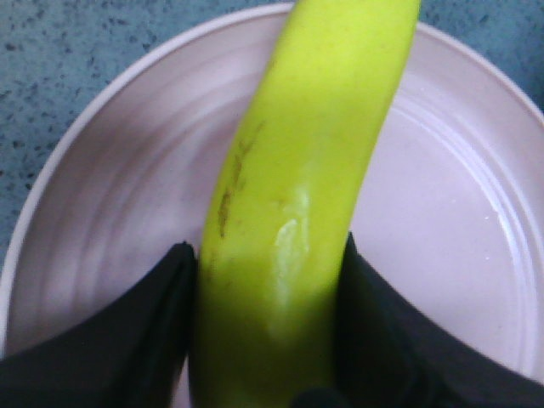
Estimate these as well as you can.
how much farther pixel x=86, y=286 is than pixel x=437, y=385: 0.06m
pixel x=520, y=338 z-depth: 0.16m
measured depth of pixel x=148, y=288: 0.09m
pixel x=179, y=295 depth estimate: 0.10m
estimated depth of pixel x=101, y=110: 0.12m
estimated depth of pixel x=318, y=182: 0.11m
